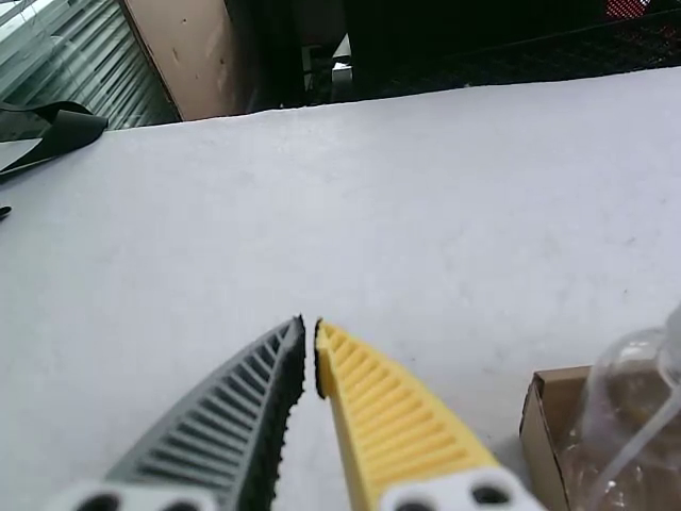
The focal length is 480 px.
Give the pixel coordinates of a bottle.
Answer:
[637,414]

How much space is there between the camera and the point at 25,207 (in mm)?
459

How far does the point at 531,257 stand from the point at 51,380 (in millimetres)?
306

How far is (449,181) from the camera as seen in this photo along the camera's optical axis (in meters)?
0.36

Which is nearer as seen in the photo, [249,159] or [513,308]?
[513,308]

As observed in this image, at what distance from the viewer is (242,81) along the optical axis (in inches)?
55.75

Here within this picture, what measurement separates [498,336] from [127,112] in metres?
1.09

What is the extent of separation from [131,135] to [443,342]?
0.42m

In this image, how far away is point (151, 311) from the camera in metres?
0.33

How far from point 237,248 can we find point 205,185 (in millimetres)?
96

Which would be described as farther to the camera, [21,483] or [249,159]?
[249,159]

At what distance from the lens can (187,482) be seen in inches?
3.23

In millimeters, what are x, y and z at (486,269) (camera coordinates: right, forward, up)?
(91, 292, -7)

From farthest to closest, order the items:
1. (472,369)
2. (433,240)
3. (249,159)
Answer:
(249,159)
(433,240)
(472,369)

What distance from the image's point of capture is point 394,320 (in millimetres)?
280

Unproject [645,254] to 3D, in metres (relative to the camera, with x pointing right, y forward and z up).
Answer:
(0.176, 0.277, 0.002)

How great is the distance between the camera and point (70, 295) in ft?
1.16

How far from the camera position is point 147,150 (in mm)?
487
